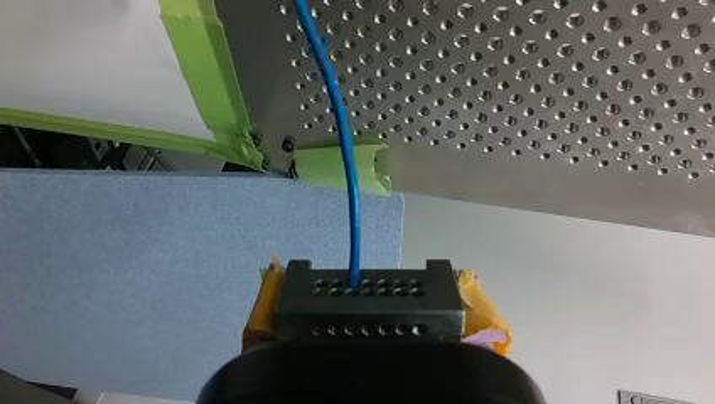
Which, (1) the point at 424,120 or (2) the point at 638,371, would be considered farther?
(2) the point at 638,371

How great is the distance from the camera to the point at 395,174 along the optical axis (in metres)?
0.428

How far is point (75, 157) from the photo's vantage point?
36.08 inches

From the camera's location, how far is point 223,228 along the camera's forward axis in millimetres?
513

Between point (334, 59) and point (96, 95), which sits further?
point (96, 95)

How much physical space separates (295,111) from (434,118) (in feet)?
0.352

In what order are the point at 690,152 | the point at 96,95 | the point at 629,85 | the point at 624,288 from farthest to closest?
the point at 624,288, the point at 96,95, the point at 690,152, the point at 629,85

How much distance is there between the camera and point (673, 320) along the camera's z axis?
0.824 m

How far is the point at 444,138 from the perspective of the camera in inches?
15.00

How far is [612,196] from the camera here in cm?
39.1

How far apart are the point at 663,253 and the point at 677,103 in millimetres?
674

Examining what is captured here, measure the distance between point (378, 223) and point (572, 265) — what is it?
1.723 feet

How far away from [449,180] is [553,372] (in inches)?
20.54

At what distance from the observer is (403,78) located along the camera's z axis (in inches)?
13.47

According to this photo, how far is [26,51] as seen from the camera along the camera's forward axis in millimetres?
416

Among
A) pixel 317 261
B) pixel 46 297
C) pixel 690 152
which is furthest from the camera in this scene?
pixel 46 297

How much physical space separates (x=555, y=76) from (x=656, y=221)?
166 millimetres

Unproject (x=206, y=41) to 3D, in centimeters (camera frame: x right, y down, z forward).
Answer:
(-10.7, -12.2, 35.6)

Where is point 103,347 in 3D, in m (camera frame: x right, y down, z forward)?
(-0.360, 0.185, 0.718)

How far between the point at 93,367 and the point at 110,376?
30 mm

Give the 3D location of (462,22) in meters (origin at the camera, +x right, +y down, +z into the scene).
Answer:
(0.061, -0.114, 0.299)

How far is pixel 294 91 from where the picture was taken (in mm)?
376

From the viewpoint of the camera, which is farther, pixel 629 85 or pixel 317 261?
pixel 317 261
